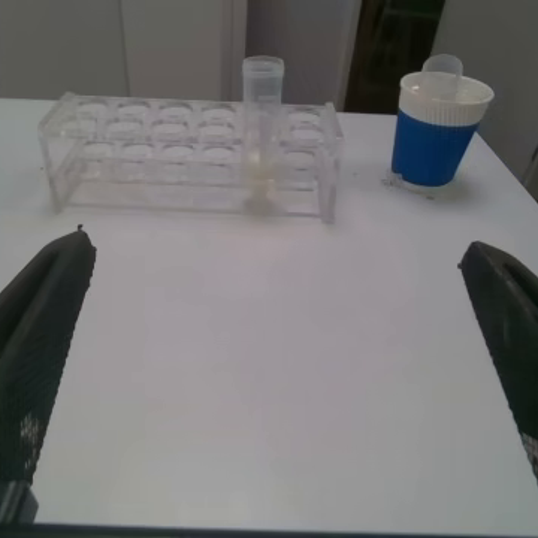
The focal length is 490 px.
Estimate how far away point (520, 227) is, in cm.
41.8
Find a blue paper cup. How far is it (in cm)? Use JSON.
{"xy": [438, 118], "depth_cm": 40.7}
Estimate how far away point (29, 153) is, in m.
0.498
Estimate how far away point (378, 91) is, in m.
2.647
